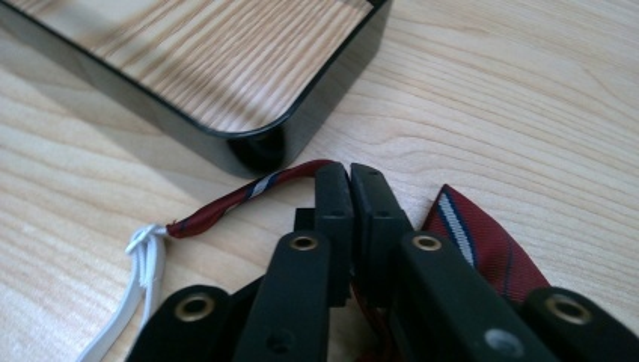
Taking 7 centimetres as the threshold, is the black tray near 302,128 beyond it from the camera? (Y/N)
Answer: Y.
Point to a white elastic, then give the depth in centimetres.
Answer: 139,261, 10 centimetres
